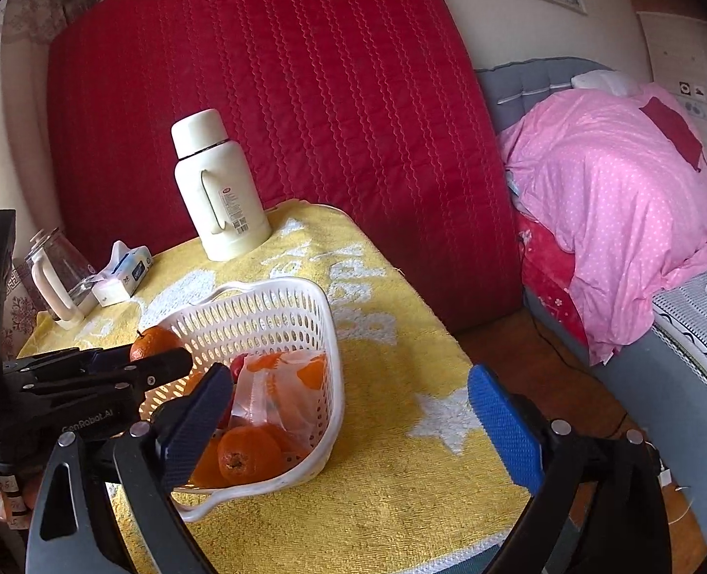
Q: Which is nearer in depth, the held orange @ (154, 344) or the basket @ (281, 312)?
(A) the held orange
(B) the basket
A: A
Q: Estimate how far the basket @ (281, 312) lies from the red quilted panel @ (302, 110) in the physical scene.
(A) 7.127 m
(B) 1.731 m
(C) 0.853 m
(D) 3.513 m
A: C
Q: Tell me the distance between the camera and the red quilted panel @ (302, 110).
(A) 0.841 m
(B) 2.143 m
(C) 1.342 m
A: A
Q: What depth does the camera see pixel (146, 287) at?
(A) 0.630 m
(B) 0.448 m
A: B
